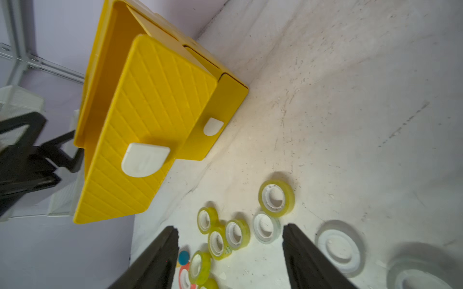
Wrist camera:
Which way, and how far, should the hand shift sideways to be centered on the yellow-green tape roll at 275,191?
0.071 meters to the right
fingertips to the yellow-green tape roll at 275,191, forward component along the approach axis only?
0.129 meters
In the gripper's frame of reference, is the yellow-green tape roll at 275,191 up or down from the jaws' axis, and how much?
0.087 meters down
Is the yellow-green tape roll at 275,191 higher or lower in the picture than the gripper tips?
higher
